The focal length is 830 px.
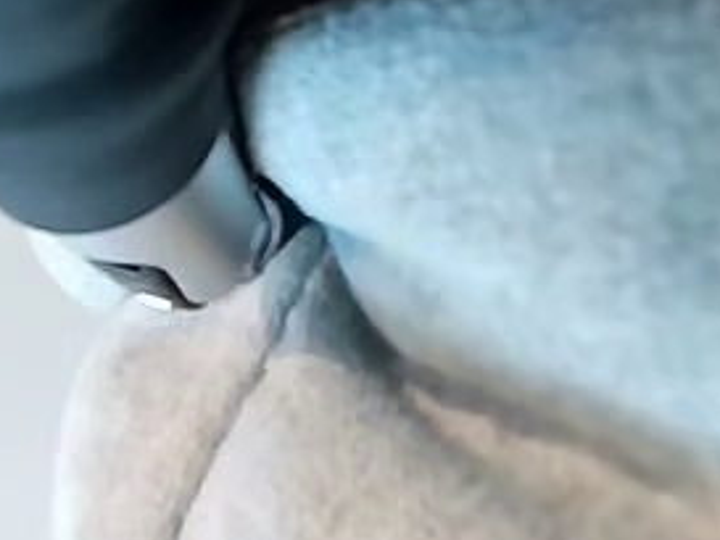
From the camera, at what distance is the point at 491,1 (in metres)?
0.080

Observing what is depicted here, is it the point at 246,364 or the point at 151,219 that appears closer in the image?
the point at 151,219

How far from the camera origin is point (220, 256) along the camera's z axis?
0.086 metres

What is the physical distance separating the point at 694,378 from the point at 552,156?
0.080ft

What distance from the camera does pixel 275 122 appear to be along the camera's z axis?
0.255 feet

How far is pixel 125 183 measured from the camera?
70mm

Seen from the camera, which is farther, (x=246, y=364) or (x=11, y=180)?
(x=246, y=364)

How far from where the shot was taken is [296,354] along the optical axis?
9.4cm

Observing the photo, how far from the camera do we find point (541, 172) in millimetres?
81

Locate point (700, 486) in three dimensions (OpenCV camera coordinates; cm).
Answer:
(3.3, 2.1, 9.0)

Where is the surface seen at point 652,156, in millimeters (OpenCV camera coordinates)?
(27, -11, 81)

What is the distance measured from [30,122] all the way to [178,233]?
20mm

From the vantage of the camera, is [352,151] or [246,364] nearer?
[352,151]

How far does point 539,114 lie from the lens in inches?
3.17

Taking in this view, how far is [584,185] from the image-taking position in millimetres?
81

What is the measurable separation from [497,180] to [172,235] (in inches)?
1.24

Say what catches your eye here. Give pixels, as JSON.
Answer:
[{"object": "grey cushion cloth", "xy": [615, 399]}]

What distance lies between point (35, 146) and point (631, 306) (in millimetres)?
56
